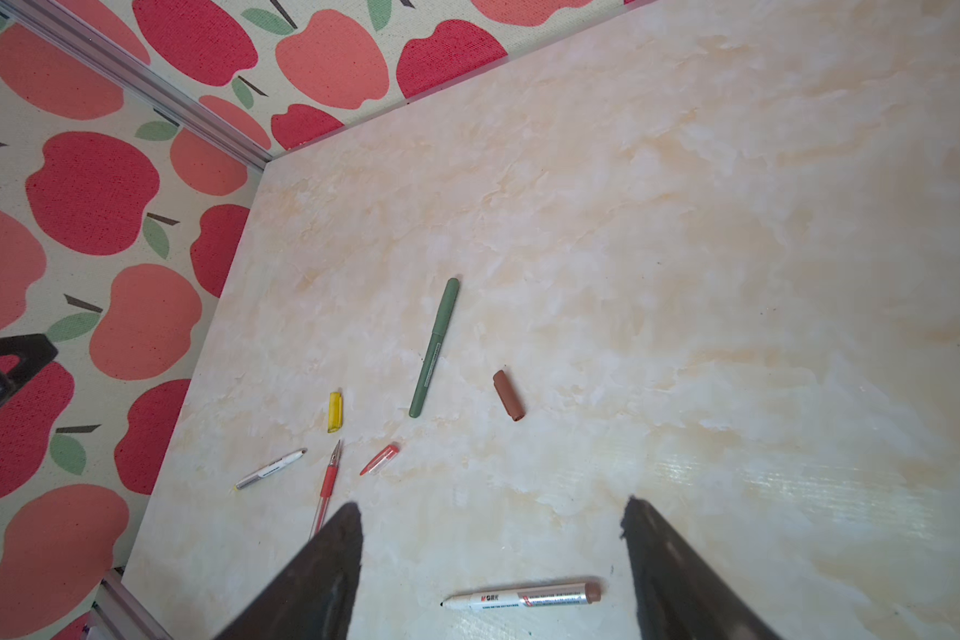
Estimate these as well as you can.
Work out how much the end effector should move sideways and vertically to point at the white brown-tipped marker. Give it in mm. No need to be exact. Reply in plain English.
The lateral and vertical move bringing the gripper in line with the white brown-tipped marker is 22 millimeters right and 200 millimeters down.
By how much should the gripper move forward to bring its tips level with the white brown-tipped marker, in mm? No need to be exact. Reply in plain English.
The approach-axis offset between the TCP and the white brown-tipped marker is 88 millimeters.
